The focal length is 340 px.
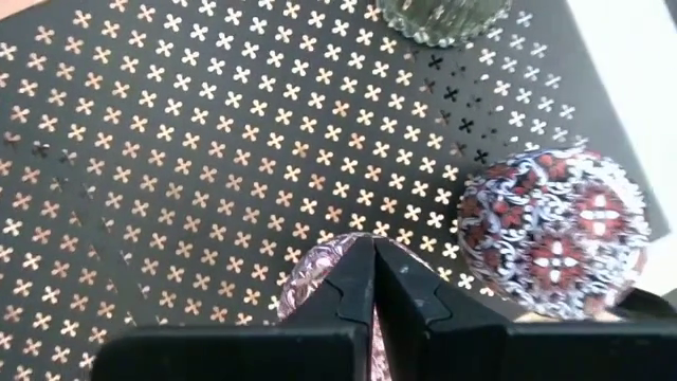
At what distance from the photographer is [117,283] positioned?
145 millimetres

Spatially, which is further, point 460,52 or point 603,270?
point 460,52

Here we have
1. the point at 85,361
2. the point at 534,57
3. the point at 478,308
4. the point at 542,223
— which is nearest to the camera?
the point at 478,308

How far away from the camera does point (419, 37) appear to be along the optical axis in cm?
15.3

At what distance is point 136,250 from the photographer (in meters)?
0.14

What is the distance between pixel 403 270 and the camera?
0.261 feet

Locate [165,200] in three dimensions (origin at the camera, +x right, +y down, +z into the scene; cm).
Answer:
(-7.6, 0.4, 14.6)

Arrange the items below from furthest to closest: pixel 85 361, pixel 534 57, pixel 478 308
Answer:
pixel 534 57 → pixel 85 361 → pixel 478 308

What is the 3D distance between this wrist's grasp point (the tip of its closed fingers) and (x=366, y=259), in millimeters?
23

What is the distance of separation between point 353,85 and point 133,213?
0.11m

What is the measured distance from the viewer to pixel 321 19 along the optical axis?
15.2 cm

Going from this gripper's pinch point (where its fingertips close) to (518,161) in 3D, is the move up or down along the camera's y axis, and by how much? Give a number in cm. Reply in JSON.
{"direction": "up", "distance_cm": 2.9}

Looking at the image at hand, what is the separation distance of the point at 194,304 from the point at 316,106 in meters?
0.10

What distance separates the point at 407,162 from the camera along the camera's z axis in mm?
160

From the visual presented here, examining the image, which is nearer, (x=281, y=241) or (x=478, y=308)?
(x=478, y=308)

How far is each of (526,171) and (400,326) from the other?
0.08 metres

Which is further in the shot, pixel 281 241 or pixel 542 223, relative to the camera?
pixel 281 241

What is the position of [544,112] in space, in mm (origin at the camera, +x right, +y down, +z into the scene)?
(97, -38, 167)

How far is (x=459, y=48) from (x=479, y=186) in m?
0.07

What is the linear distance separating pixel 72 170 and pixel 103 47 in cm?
5.3

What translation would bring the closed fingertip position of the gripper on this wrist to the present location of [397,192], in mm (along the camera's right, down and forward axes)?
(13, -18, 51)

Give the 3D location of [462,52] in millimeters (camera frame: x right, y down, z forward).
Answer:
(55, -64, 160)

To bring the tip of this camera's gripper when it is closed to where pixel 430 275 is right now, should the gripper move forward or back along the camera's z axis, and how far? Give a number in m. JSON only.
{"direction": "back", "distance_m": 0.032}

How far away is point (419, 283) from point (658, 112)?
0.19m

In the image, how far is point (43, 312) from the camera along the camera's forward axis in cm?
14.2

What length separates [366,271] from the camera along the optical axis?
79 millimetres

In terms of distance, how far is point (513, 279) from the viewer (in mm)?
125
